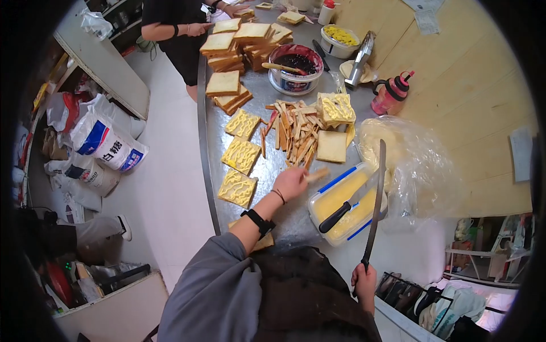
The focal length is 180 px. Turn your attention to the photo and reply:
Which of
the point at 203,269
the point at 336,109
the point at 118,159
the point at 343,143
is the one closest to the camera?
the point at 203,269

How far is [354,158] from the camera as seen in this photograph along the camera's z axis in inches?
24.28

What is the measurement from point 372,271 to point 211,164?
59.4cm

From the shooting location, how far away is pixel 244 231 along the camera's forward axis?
38.7 centimetres

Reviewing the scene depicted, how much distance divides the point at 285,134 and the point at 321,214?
28.8 cm

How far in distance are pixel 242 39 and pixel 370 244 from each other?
77.2 centimetres

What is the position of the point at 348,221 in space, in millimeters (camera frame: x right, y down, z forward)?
(219, 138, 495)

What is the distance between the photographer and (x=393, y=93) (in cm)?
50.8

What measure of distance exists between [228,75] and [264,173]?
405 mm

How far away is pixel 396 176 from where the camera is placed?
44.4 cm

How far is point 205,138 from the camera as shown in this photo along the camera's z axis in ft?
1.93

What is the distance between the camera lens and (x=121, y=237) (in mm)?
1076

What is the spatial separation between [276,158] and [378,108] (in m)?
0.52

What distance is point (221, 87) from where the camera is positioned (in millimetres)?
559

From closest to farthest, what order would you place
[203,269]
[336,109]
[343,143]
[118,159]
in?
[203,269]
[336,109]
[343,143]
[118,159]

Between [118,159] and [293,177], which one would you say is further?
[118,159]

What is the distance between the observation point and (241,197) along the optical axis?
1.797ft

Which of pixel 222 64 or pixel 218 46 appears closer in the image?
pixel 218 46

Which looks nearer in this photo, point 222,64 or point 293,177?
point 293,177

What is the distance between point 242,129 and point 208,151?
0.14 m

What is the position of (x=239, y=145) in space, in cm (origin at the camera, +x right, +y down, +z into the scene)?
(-12.9, -10.3, 57.6)

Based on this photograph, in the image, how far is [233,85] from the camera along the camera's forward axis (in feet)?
1.84

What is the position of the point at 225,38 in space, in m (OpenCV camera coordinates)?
(-0.204, -0.535, 0.502)
